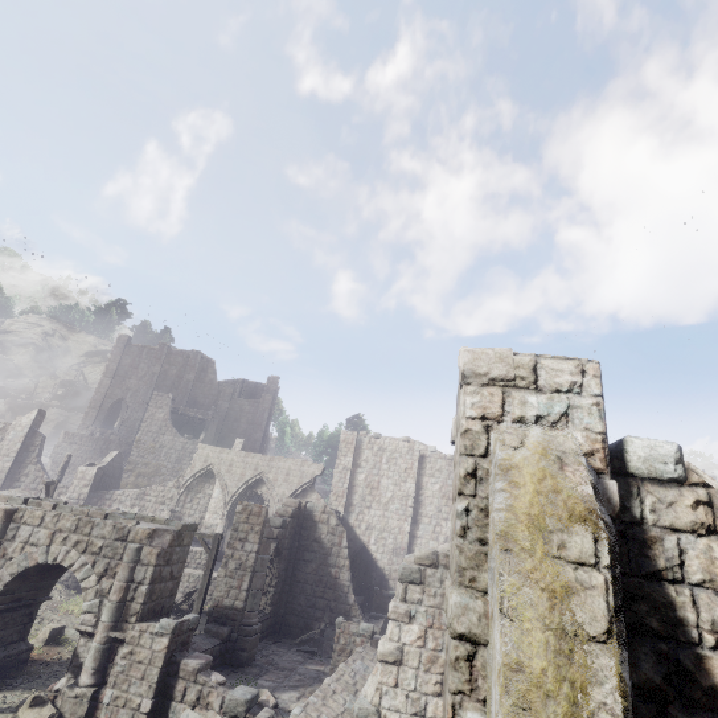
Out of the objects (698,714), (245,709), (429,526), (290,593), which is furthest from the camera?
(429,526)

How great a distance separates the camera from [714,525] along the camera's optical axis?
352cm

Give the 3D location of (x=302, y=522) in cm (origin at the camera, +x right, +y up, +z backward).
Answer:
(-288, -860, -2255)

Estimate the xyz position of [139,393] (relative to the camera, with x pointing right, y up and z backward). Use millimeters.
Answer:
(-27047, -4385, -54505)

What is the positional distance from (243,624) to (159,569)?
486cm

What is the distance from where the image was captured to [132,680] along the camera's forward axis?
39.4ft

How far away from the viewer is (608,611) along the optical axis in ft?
8.50

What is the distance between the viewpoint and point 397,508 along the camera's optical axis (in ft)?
102

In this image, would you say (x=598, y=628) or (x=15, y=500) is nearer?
(x=598, y=628)

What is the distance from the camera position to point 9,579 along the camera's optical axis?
13588 millimetres

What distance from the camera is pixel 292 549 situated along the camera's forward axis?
72.4 ft

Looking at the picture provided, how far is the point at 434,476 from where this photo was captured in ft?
105

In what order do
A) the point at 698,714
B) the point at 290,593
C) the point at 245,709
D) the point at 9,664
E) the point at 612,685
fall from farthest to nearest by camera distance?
1. the point at 290,593
2. the point at 9,664
3. the point at 245,709
4. the point at 698,714
5. the point at 612,685

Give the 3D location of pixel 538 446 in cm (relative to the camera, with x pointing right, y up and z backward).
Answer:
(145, -71, -332)

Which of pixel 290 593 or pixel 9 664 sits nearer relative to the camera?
pixel 9 664

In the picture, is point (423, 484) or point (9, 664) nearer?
point (9, 664)

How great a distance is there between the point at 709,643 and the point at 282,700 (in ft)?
47.3

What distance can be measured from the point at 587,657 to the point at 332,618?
839 inches

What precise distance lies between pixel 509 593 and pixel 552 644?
0.33 meters

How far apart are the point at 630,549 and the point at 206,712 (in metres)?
12.8

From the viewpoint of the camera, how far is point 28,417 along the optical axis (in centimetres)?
3332

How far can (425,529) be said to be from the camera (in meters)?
30.6

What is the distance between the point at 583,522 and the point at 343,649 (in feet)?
51.6
